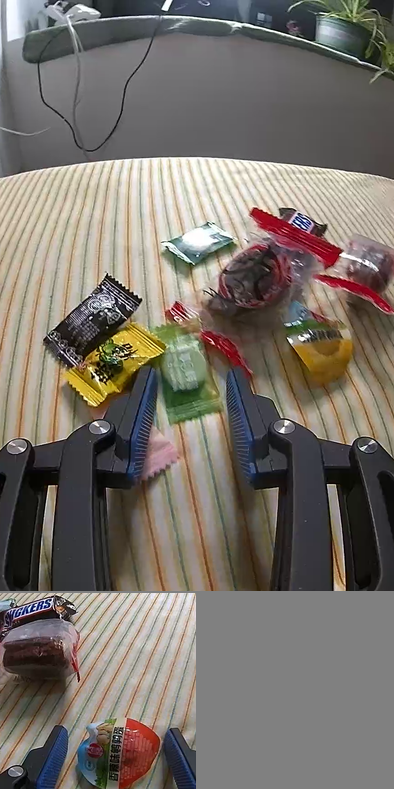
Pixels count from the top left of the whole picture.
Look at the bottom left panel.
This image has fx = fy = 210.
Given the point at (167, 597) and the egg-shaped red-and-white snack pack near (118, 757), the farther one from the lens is the point at (167, 597).
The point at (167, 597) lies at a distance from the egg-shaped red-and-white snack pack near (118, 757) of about 0.173 m.
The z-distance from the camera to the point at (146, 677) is 0.148 m.
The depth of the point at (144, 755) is 0.105 m.
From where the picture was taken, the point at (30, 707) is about 0.143 m away.
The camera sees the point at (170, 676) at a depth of 0.146 m.
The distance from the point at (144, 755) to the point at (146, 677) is 0.062 m.
